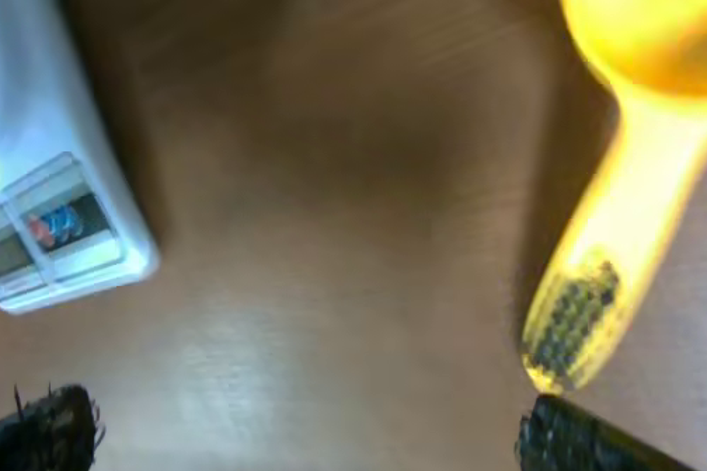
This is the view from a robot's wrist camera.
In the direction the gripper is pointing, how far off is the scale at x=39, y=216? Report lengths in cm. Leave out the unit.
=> 14.8
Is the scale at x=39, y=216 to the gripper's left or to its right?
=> left
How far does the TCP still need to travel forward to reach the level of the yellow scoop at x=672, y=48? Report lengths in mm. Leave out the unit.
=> 48
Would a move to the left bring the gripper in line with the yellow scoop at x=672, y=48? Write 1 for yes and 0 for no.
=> 0
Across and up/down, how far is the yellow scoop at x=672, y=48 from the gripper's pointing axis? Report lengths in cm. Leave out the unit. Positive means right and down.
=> 8.6, -6.9
